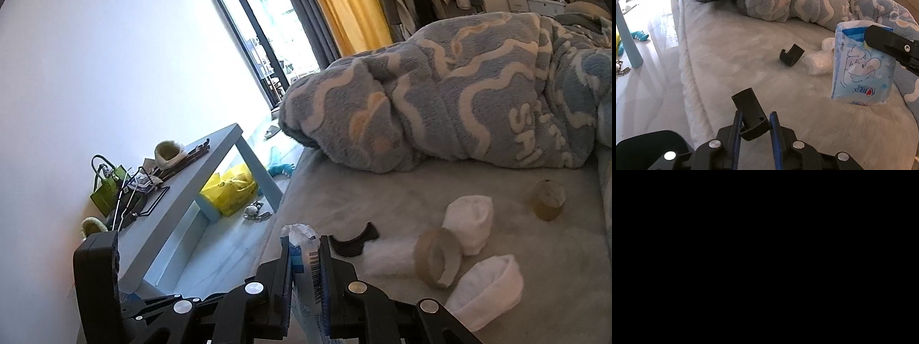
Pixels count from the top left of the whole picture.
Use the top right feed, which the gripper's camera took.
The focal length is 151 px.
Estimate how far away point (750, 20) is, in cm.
28.9
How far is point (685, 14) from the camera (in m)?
0.32
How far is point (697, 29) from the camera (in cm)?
25.9
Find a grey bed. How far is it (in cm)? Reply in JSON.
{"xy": [732, 52], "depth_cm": 21.4}
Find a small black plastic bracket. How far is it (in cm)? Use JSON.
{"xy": [748, 106], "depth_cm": 12.0}
